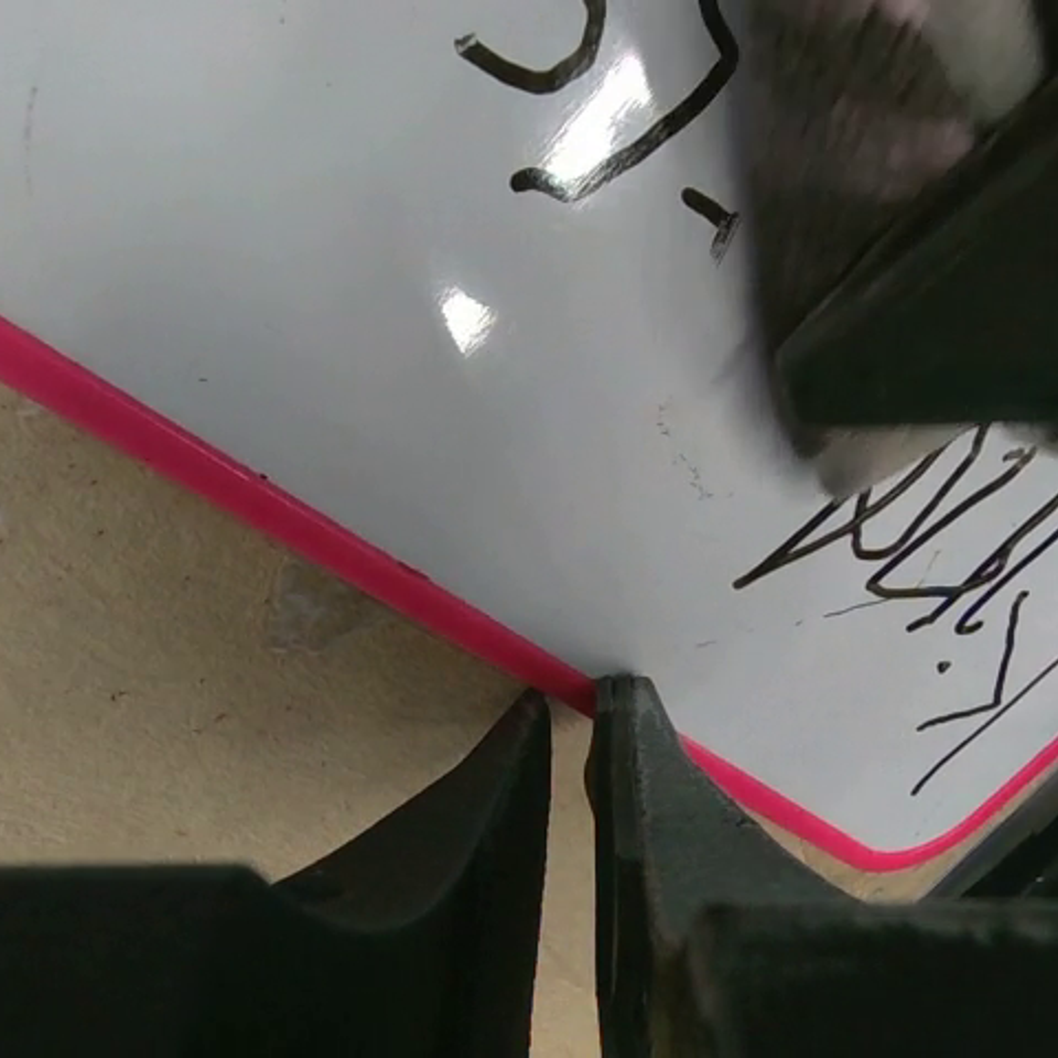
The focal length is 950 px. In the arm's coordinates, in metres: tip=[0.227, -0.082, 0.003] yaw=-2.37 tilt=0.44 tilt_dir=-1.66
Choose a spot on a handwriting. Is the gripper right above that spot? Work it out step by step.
Handwriting: pixel (541, 82)
Going straight down, the gripper lands at: (584, 690)
Gap right in the picture ≈ -0.005 m
Gap up in the picture ≈ 0.087 m
Picture right, in the arm's axes = (cos(yaw), sin(yaw)) = (cos(-2.37), sin(-2.37)) = (-0.717, -0.697)
Picture up, in the arm's axes = (-sin(yaw), cos(yaw)) = (0.697, -0.717)
Move = gap right × picture right + gap up × picture up = -0.005 × (-0.717, -0.697) + 0.087 × (0.697, -0.717) = (0.064, -0.059) m
Goal = tip + move = (0.227, -0.082) + (0.064, -0.059) = (0.291, -0.141) m
Distance to move = √(0.064² + (-0.059)²) = 0.087 m
Lined up (within 0.02 m)? 0.087 ≥ 0.02, so no
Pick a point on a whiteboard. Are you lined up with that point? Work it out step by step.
Whiteboard: pixel (210, 181)
Going straight down, the gripper lands at: (584, 690)
Gap right in the picture ≈ -0.039 m
Gap up in the picture ≈ 0.079 m
Picture right, in the arm's axes = (cos(yaw), sin(yaw)) = (cos(-2.37), sin(-2.37)) = (-0.717, -0.697)
Picture up, in the arm's axes = (-sin(yaw), cos(yaw)) = (0.697, -0.717)
Move = gap right × picture right + gap up × picture up = -0.039 × (-0.717, -0.697) + 0.079 × (0.697, -0.717) = (0.083, -0.029) m
Goal = tip + move = (0.227, -0.082) + (0.083, -0.029) = (0.310, -0.111) m
Distance to move = √(0.083² + (-0.029)²) = 0.088 m
Lined up (within 0.02 m)? 0.088 ≥ 0.02, so no
